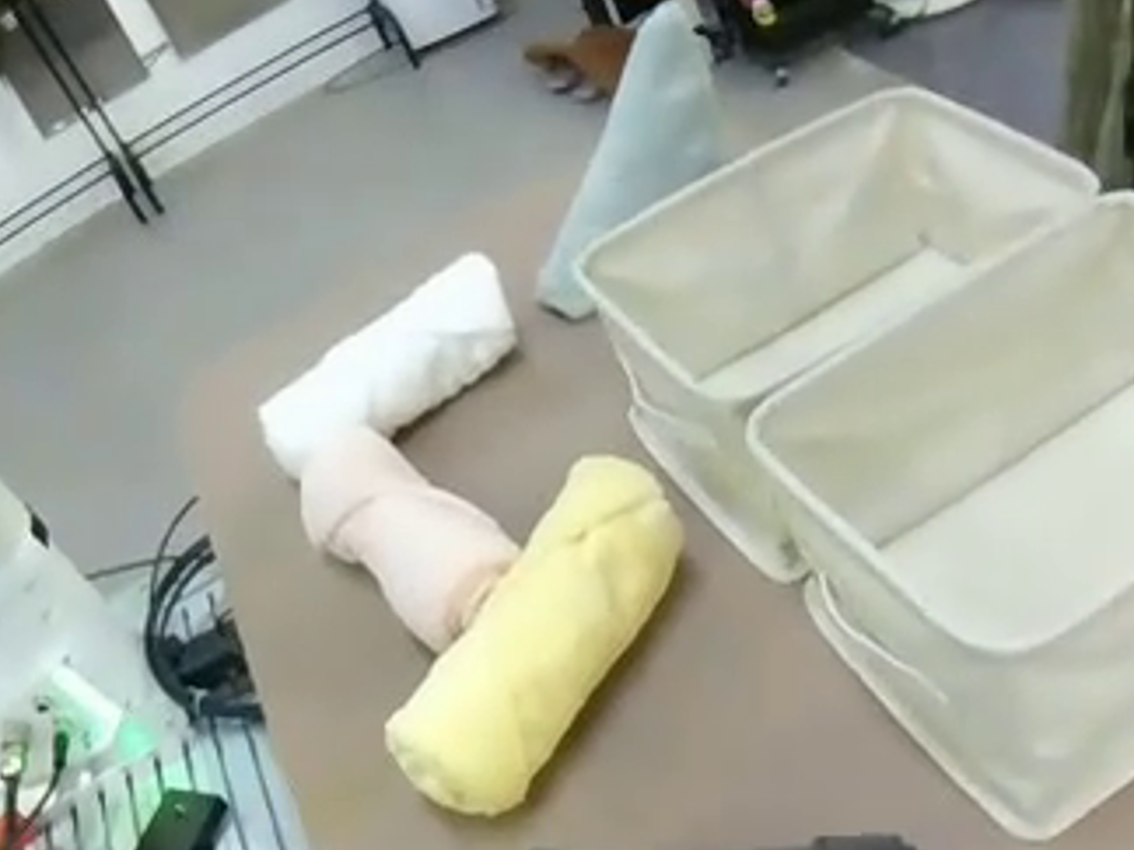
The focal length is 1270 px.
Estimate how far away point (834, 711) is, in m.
0.66
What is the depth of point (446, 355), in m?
0.95
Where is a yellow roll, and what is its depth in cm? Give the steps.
Position in the image: (512, 680)
Opposite edges: (428, 797), (656, 487)
Size in pixels = √((656 - 428)² + (797 - 487)²) = 385 px
Actual size ≈ 21.7 cm
Distance = focal length · actual size / size in pixels = 1270 · 21.7 / 385 = 71.6 cm
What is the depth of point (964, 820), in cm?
59.1
